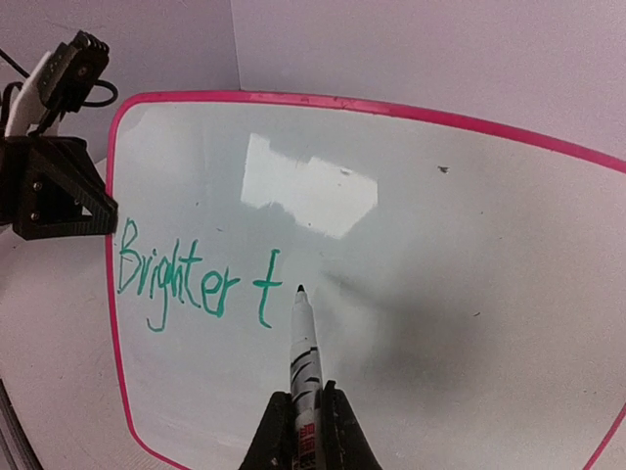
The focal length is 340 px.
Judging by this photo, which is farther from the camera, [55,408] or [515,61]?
[515,61]

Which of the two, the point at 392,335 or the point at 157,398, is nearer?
the point at 392,335

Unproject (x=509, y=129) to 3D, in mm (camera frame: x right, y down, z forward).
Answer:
(86, -45, 121)

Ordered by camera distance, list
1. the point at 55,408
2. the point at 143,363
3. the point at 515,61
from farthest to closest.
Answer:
the point at 515,61 → the point at 55,408 → the point at 143,363

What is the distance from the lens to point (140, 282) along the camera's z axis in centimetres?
18.8

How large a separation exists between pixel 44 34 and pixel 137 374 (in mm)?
590

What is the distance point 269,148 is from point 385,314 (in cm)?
9.4

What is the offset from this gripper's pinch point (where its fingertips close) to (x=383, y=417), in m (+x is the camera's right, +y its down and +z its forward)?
(0.040, 0.047, 0.068)

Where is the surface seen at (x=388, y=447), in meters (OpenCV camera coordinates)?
(0.048, 0.122, 0.165)

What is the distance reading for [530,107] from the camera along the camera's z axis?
0.42m

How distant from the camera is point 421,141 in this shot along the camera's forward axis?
5.22 inches

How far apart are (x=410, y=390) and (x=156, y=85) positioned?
74.3 centimetres

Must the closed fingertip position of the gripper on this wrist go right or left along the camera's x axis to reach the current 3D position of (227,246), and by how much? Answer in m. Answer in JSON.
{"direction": "left", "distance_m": 0.042}

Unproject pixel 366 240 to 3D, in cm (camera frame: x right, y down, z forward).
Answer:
(2.7, 0.1, 14.8)

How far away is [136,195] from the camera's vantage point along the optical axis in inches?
6.96

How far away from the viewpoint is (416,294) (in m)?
0.15

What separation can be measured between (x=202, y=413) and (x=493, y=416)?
180 millimetres

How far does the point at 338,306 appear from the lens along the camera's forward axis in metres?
0.16

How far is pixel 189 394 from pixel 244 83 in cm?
81.2

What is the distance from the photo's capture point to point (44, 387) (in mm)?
281

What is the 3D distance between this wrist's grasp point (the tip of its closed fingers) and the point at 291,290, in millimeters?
74

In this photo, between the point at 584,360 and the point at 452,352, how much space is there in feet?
0.26

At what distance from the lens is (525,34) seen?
361 mm

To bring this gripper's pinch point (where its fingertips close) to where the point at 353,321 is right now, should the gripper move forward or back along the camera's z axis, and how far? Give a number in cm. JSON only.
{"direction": "forward", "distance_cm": 6.3}

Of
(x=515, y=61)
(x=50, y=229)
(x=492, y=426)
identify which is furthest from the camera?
(x=515, y=61)

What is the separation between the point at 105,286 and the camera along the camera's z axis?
14.95 inches
